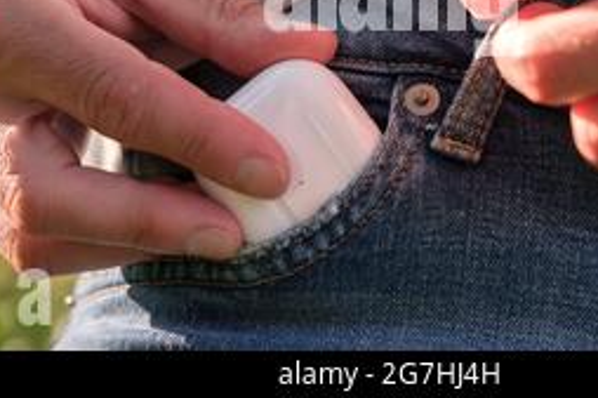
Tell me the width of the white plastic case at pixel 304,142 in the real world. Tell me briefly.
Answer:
Roughly 4.1 cm.
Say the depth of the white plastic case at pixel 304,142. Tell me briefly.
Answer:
Approximately 51.4 cm.
